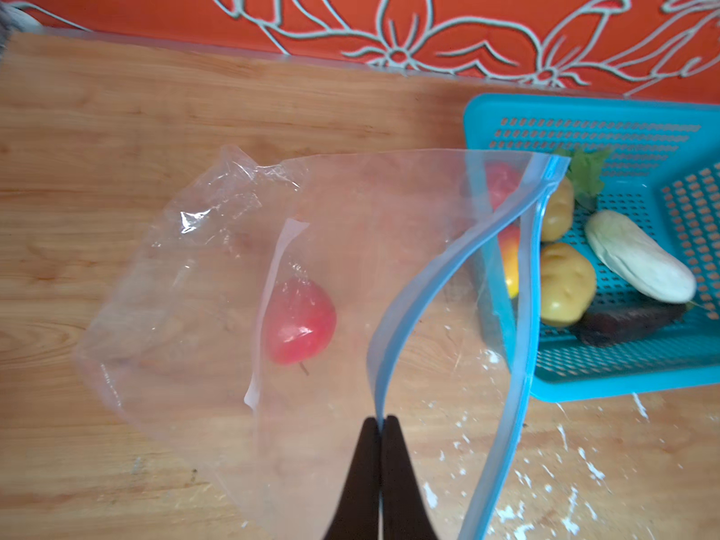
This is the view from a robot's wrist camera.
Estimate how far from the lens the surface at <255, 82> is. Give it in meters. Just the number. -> 0.395
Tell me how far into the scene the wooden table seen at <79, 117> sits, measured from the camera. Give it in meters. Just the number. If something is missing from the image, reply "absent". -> 0.362
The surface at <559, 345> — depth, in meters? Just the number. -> 0.325
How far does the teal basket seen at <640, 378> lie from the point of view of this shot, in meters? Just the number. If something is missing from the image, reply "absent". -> 0.227
